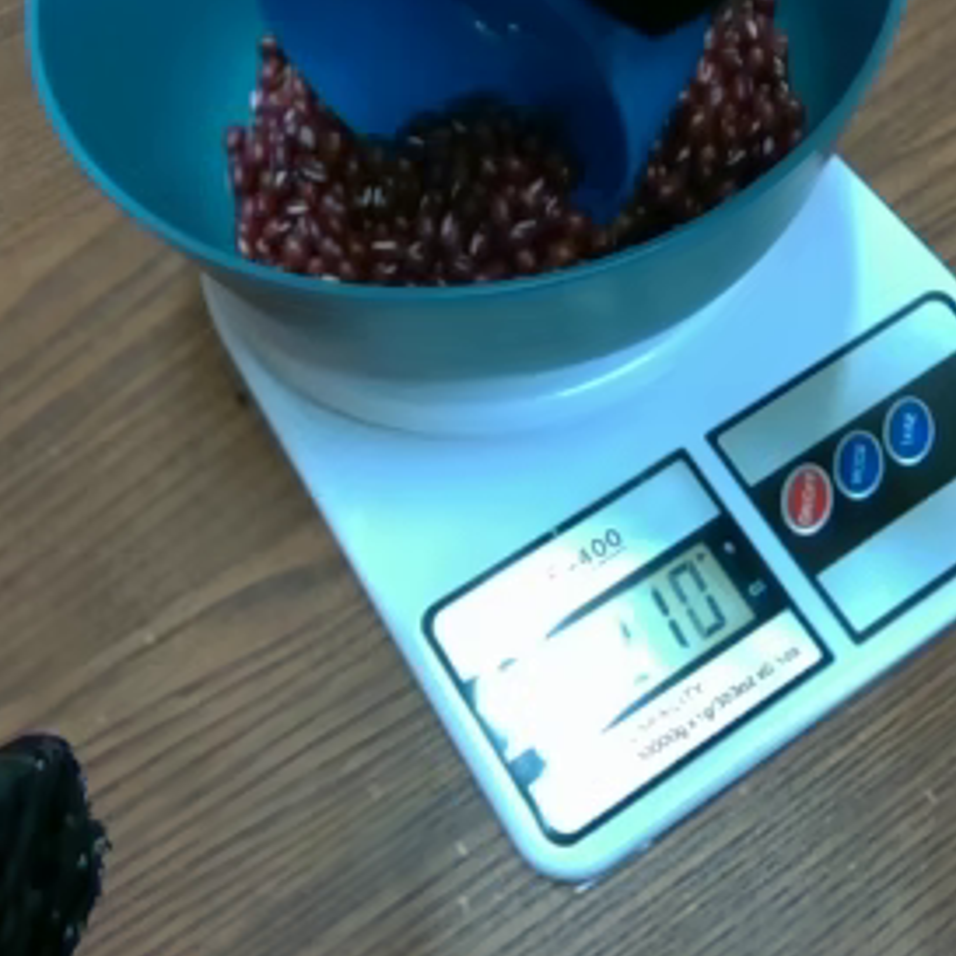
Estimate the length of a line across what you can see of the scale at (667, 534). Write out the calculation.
True size ≈ 15.0 cm
Edges: (372, 598), (935, 264)
Apparent size = √((935 - 372)² + (598 - 264)²) = 655 px
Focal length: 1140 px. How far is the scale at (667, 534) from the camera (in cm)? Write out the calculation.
Distance from the camera = focal length · true size / apparent size = 1140 · 15.0 / 655 = 26.1 cm
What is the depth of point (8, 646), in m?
0.260
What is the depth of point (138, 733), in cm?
25.0
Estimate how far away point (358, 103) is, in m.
0.234
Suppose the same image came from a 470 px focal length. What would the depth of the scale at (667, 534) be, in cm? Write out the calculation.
Distance from the camera = focal length · true size / apparent size = 470 · 15.0 / 655 = 10.8 cm
